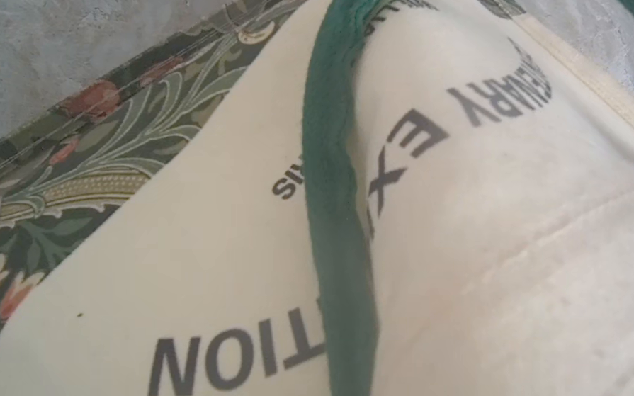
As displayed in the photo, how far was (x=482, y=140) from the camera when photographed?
0.08 meters

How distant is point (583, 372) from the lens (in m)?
0.06

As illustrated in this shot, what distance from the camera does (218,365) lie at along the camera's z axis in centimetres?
13.6

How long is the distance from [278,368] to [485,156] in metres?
0.08

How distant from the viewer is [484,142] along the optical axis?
8.1 cm

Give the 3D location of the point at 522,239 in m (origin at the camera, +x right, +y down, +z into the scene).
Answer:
(0.031, 0.006, 0.069)

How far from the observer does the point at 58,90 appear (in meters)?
0.30

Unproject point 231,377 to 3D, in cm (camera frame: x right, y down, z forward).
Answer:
(-2.2, 4.5, 13.4)

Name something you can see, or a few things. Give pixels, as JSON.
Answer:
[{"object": "bag", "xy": [219, 243]}]

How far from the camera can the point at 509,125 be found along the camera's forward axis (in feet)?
0.28

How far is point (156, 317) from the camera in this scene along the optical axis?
14.6 cm

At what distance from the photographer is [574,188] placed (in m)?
0.08

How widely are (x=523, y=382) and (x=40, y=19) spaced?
1.119ft
